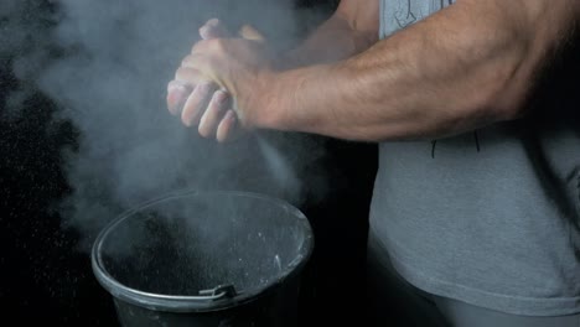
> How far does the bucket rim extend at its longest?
29.0 centimeters
